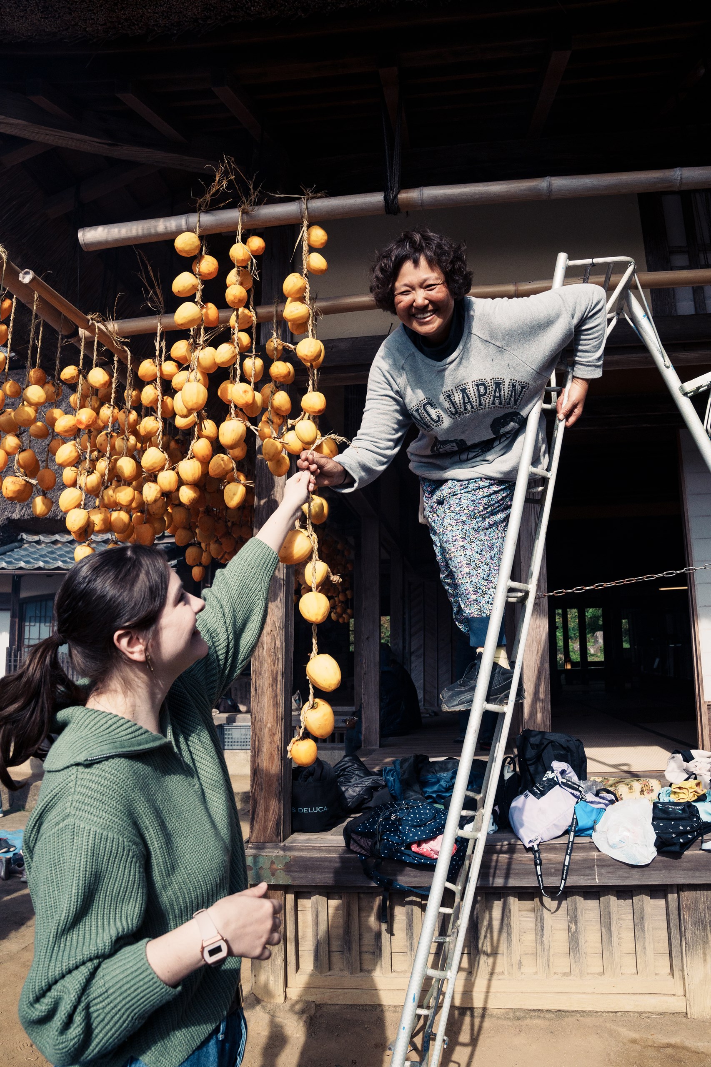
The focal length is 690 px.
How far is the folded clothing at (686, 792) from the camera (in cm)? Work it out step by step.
Edges: (671, 791), (706, 789)
True size ≈ 18.2 cm
Apparent size = sqrt((706 - 671)^2 + (791 - 789)^2) = 35 px
Depth = focal length * true size / apparent size = 690 * 18.2 / 35 = 358.8 cm
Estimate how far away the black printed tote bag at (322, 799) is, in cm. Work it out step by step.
Edges: (318, 757), (318, 832)
True size ≈ 39.5 cm
Apparent size = 832 - 757 = 75 px
Depth = focal length * true size / apparent size = 690 * 39.5 / 75 = 363.4 cm
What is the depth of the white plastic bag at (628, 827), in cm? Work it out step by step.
Edges: (629, 798), (629, 864)
True size ≈ 30.2 cm
Apparent size = 864 - 798 = 66 px
Depth = focal length * true size / apparent size = 690 * 30.2 / 66 = 315.7 cm
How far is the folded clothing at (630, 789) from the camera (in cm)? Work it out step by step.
Edges: (590, 778), (660, 782)
True size ≈ 37.9 cm
Apparent size = sqrt((660 - 590)^2 + (782 - 778)^2) = 70 px
Depth = focal length * true size / apparent size = 690 * 37.9 / 70 = 373.6 cm
